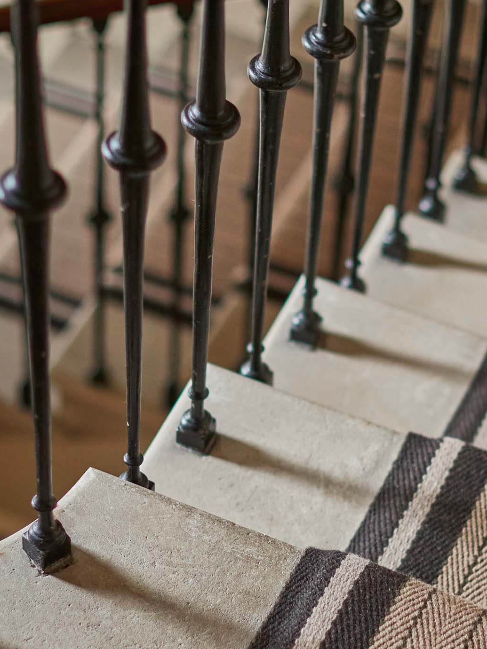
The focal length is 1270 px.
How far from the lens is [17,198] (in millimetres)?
1016

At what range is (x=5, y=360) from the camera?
3.19 metres

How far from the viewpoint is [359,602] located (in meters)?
1.14

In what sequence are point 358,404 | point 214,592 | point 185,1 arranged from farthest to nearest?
point 185,1
point 358,404
point 214,592

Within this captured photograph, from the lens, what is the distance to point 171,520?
126cm

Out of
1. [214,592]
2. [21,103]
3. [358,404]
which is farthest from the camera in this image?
[358,404]

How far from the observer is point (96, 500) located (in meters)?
1.27

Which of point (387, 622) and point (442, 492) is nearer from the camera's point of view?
point (387, 622)

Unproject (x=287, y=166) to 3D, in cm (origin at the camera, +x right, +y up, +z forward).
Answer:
(12, 43, 345)

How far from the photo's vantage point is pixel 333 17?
1.44m

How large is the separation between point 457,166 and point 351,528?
1012 millimetres

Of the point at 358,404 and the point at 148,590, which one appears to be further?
the point at 358,404

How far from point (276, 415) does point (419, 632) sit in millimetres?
418

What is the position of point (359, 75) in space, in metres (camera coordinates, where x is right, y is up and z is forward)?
(0.20, 0.42, 2.13)

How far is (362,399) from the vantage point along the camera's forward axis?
1626 mm

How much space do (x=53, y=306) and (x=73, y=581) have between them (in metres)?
2.18

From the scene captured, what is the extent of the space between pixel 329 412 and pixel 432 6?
2.18 ft

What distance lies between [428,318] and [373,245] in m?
0.27

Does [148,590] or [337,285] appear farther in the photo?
[337,285]

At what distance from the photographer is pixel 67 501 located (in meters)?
1.28

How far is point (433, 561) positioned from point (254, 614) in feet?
0.69

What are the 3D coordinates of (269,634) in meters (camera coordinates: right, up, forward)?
(0.02, -0.28, 1.15)

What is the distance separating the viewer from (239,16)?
433cm
